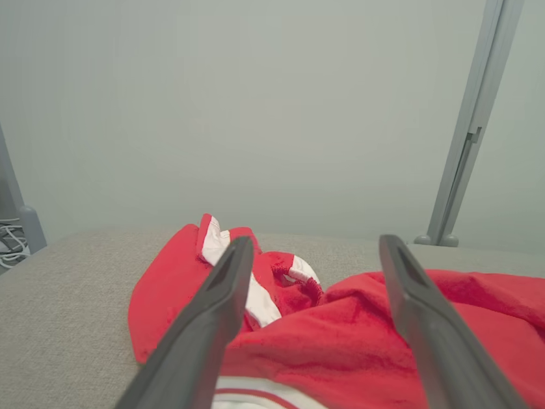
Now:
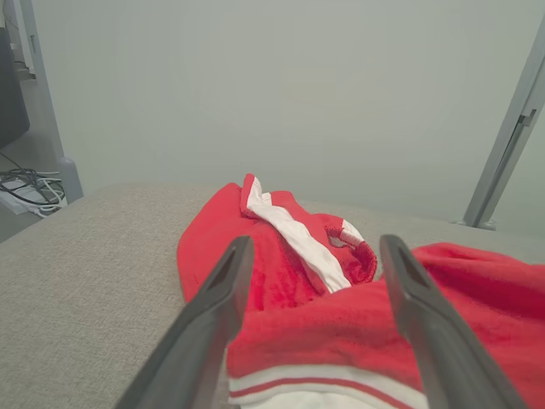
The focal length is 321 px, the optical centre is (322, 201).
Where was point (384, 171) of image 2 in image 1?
[347, 195]
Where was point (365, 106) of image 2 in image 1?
[323, 135]
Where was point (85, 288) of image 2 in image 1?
[36, 351]
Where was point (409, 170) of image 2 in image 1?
[371, 193]
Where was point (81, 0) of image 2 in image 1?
[33, 52]
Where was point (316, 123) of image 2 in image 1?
[276, 155]
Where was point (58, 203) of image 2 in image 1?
[21, 251]
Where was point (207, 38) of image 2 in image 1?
[162, 81]
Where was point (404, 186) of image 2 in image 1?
[368, 208]
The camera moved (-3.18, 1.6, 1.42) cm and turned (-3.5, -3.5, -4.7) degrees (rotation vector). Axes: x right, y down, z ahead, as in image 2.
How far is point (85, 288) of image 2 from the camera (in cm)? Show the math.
Match in image 1: (36, 351)
Lens distortion: too large to triangulate
Depth ≈ 24.9 cm
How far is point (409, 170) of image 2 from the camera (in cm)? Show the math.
Match in image 1: (371, 193)
Lens distortion: small
With the camera's turn undone = (371, 193) rotated by (3.5, 3.5, 4.7) degrees = (393, 178)
Parallax in x = 393 - 409 = -16 px
Pixels from centre = 393 - 322 = 71 px
Depth = (focal length · move right - pixels from centre · move ahead) / parallax = (321 · (-3.18) - 71 · 1.42) / (-16) = (-1020.78 - 100.82) / (-16) = -1121.6 / (-16) = 70.1 cm
